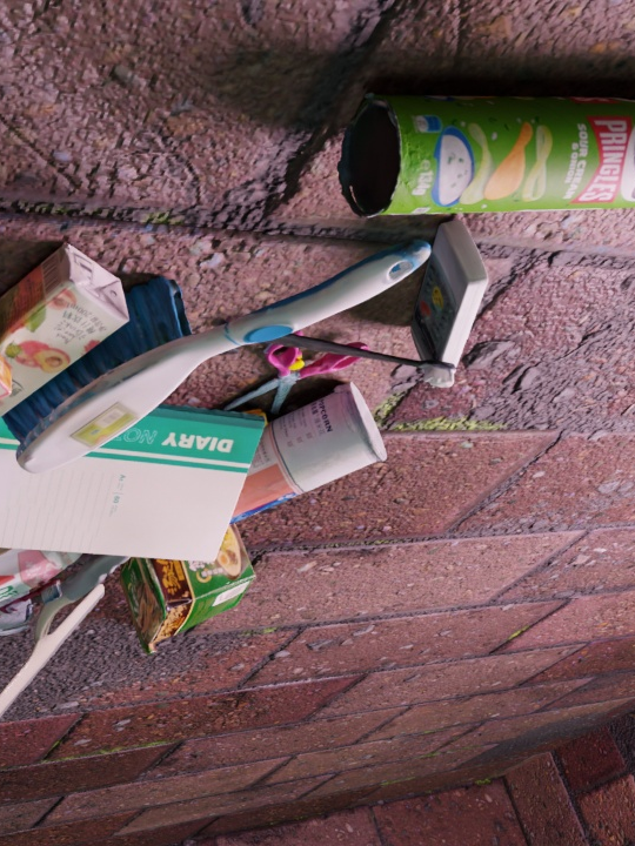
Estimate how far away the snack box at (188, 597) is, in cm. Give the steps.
Edges: (129, 610), (253, 568)
Real span across the line of sight ≈ 12.5 cm
Span in pixels = √((253 - 129)² + (610 - 568)²) = 131 px
Focal length ≈ 1080 px
Depth = focal length × real span / span in pixels = 1080 × 12.5 / 131 = 103.1 cm
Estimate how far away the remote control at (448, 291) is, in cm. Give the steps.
Edges: (462, 221), (424, 361)
Real span across the line of sight ≈ 10.6 cm
Span in pixels = √((462 - 424)² + (361 - 221)²) = 145 px
Depth = focal length × real span / span in pixels = 1080 × 10.6 / 145 = 79.0 cm
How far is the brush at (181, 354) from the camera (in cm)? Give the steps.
Edges: (19, 465), (426, 241)
Real span across the line of sight ≈ 29.9 cm
Span in pixels = √((426 - 19)² + (465 - 241)²) = 465 px
Depth = focal length × real span / span in pixels = 1080 × 29.9 / 465 = 69.4 cm
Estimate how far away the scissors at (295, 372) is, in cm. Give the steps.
Edges: (221, 407), (358, 358)
Real span across the line of sight ≈ 11.6 cm
Span in pixels = √((358 - 221)² + (407 - 358)²) = 145 px
Depth = focal length × real span / span in pixels = 1080 × 11.6 / 145 = 86.4 cm
